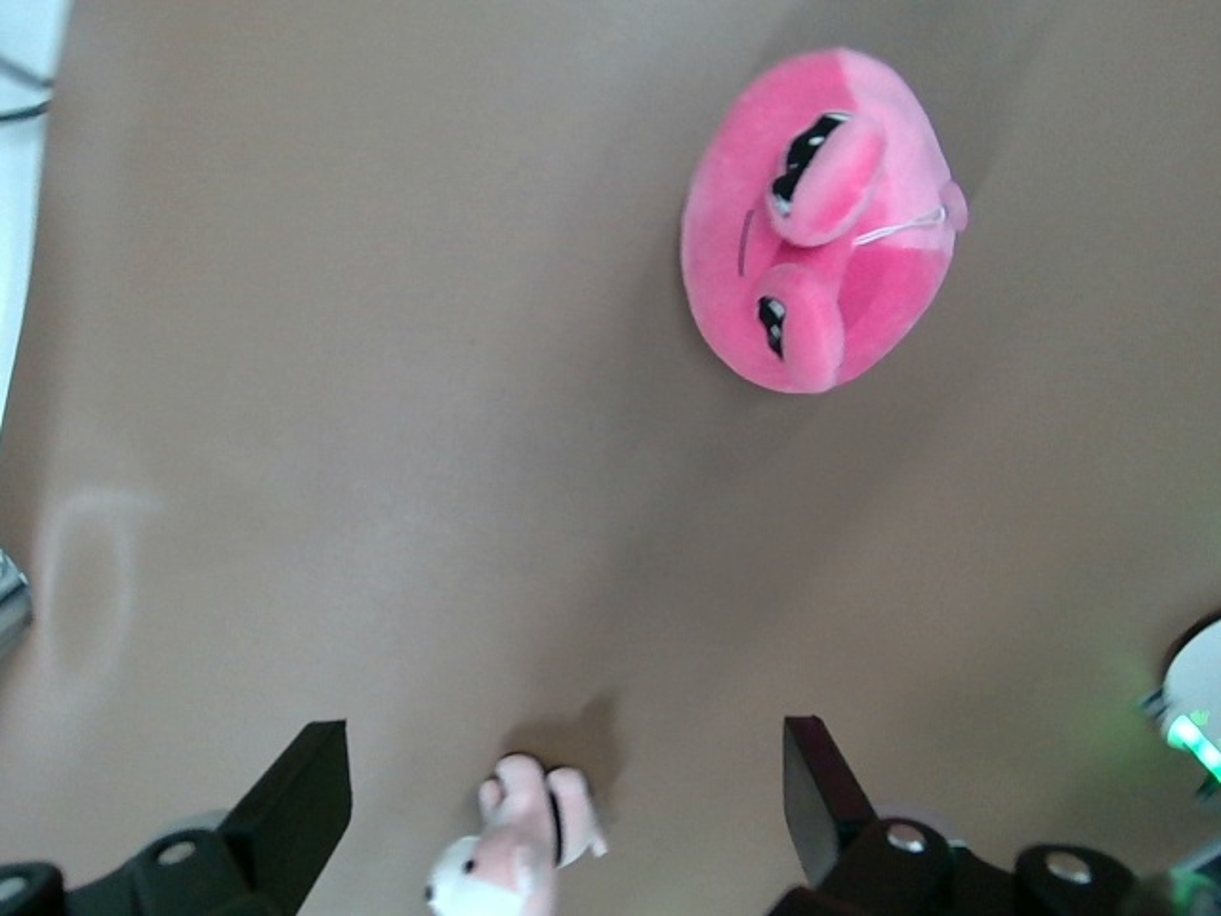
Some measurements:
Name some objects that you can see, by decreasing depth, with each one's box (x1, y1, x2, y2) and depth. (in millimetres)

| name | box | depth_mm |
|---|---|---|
| pink plush toy | [425, 754, 607, 916] | 681 |
| pink plush toy | [681, 50, 967, 393] | 321 |

